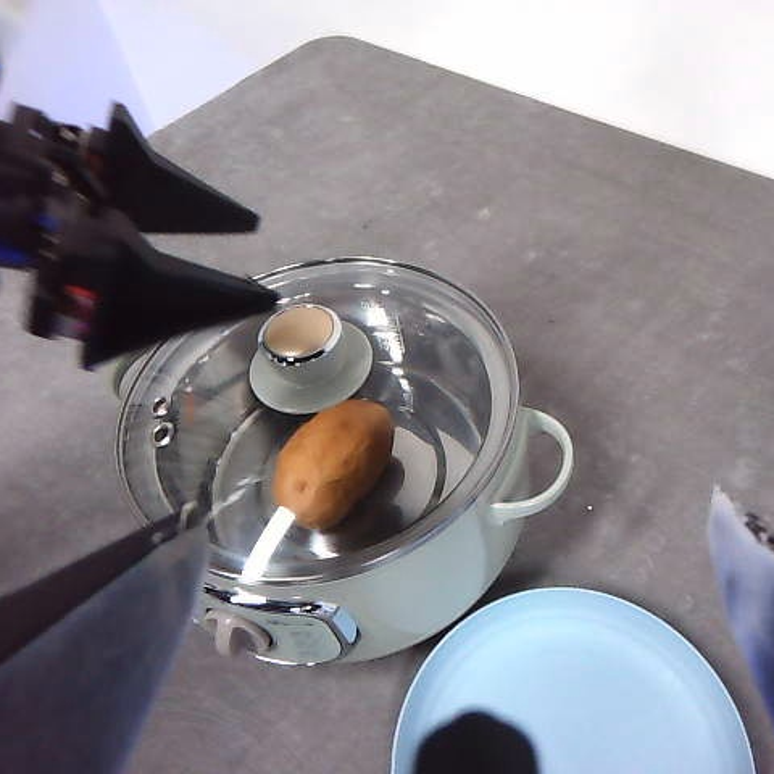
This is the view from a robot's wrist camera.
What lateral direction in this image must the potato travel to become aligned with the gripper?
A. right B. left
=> A. right
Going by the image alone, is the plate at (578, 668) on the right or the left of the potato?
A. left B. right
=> B. right
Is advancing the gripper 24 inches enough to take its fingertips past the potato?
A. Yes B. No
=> A. Yes
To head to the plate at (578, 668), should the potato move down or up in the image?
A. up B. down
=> B. down
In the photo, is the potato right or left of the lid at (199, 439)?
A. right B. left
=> A. right
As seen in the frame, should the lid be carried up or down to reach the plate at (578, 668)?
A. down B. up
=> A. down
